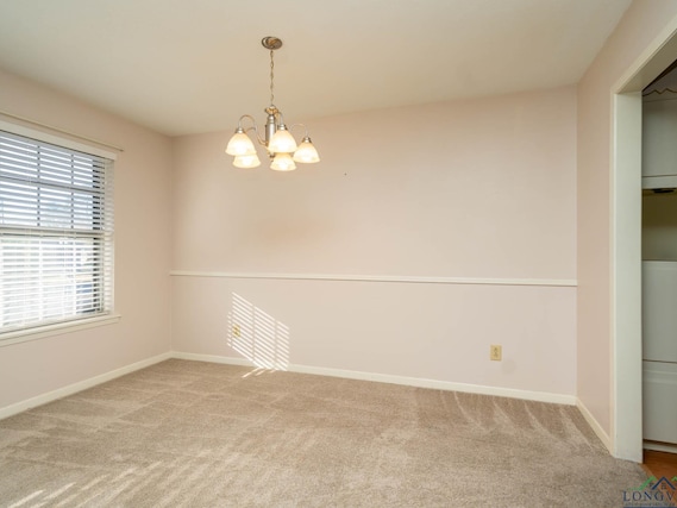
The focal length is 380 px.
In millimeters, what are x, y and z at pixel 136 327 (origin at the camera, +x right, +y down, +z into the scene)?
(-2024, 737, 3712)

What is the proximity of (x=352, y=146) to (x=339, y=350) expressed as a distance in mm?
1904

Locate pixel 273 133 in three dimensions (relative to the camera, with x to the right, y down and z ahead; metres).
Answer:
(-0.36, -0.66, 2.07)

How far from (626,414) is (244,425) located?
2.28 m

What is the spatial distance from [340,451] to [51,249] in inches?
107

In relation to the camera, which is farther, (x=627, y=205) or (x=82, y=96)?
(x=82, y=96)

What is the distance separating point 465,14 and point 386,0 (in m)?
0.46

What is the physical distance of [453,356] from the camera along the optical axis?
10.7ft

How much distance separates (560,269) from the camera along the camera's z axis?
3018mm

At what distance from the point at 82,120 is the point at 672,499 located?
4.59 m

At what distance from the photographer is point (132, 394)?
3.04 meters

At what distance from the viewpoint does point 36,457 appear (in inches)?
81.6

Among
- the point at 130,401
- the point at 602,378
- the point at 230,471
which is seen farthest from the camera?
the point at 130,401

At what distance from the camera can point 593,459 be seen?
2.18 meters

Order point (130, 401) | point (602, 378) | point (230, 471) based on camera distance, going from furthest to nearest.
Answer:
point (130, 401) > point (602, 378) > point (230, 471)

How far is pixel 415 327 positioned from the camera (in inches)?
132

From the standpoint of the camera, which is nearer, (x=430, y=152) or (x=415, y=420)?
(x=415, y=420)

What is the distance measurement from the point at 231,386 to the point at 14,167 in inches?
92.9

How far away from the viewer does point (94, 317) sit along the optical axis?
3299 millimetres

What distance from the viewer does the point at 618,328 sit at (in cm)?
219

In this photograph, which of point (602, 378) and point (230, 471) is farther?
point (602, 378)

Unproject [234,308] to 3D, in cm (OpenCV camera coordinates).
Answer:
(-109, 57, 393)

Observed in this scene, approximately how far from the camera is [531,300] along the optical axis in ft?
10.1
